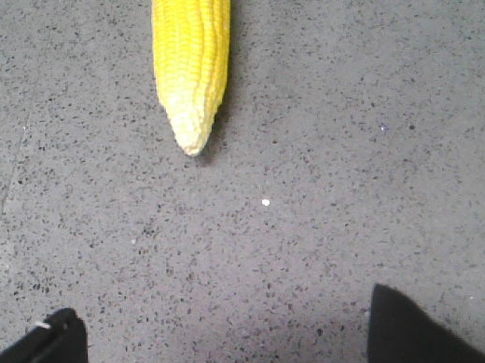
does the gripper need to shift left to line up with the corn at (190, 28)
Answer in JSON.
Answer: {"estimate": true}
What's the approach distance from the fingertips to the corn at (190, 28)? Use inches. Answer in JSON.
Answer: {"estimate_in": 7.3}
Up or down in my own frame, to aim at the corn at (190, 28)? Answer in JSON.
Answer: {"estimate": "up"}
